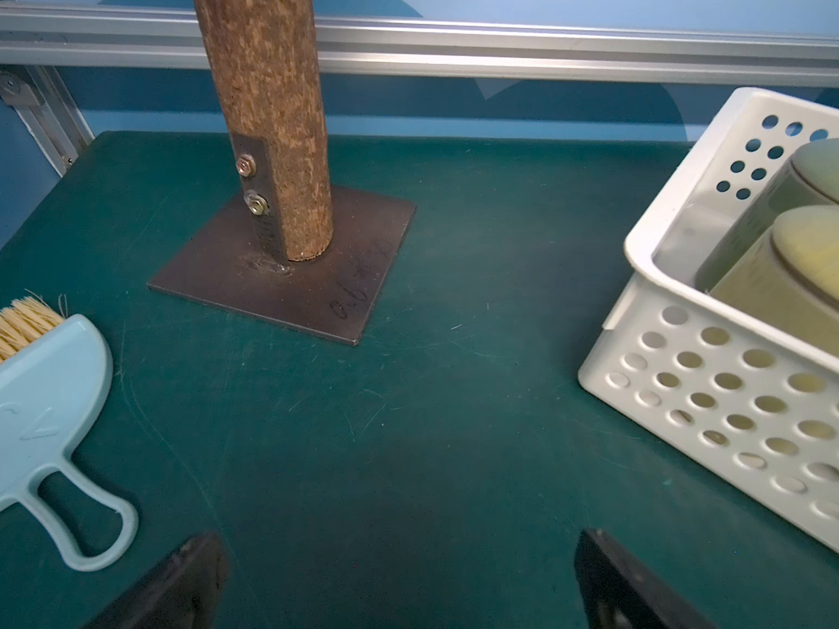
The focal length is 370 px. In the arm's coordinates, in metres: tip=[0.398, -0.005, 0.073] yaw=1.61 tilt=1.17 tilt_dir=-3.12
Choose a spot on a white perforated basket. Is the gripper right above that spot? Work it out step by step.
White perforated basket: pixel (799, 428)
Where the gripper would land: (396, 579)
Offset right in the image ≈ 0.154 m
Offset up in the image ≈ 0.040 m
Image right, in the arm's axes = (cos(yaw), sin(yaw)) = (cos(1.61), sin(1.61)) = (-0.039, 0.999)
Image up, in the arm's axes = (-sin(yaw), cos(yaw)) = (-0.999, -0.039)
Move = offset right * image right + offset up * image up = 0.154 * (-0.039, 0.999) + 0.040 * (-0.999, -0.039) = (-0.046, 0.152) m
Goal = tip + move = (0.398, -0.005) + (-0.046, 0.152) = (0.352, 0.147) m
Length of the move = sqrt((-0.046)^2 + 0.152^2) = 0.159 m
Lined up (within 0.02 m)? 0.159 >= 0.02, so no
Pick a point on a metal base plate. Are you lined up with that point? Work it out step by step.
Metal base plate: pixel (316, 296)
Where the gripper would land: (396, 579)
Offset right in the image ≈ -0.050 m
Offset up in the image ≈ 0.137 m
Image right, in the arm's axes = (cos(yaw), sin(yaw)) = (cos(1.61), sin(1.61)) = (-0.039, 0.999)
Image up, in the arm's axes = (-sin(yaw), cos(yaw)) = (-0.999, -0.039)
Move = offset right * image right + offset up * image up = -0.050 * (-0.039, 0.999) + 0.137 * (-0.999, -0.039) = (-0.135, -0.055) m
Goal = tip + move = (0.398, -0.005) + (-0.135, -0.055) = (0.263, -0.060) m
Length of the move = sqrt((-0.135)^2 + (-0.055)^2) = 0.146 m
Lined up (within 0.02 m)? 0.146 >= 0.02, so no
